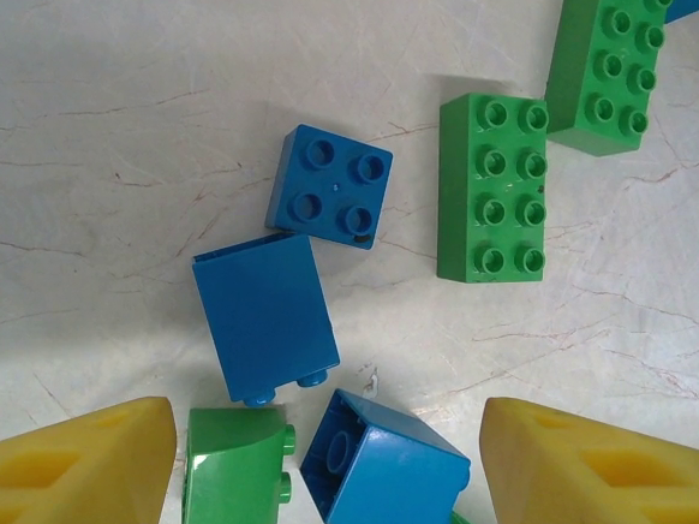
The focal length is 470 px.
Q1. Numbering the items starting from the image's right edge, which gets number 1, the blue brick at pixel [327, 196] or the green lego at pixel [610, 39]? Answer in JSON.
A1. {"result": "the green lego"}

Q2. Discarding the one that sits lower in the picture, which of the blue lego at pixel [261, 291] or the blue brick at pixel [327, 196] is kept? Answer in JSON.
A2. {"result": "the blue brick"}

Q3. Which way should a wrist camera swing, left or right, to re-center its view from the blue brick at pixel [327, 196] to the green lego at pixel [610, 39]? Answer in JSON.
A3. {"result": "right"}

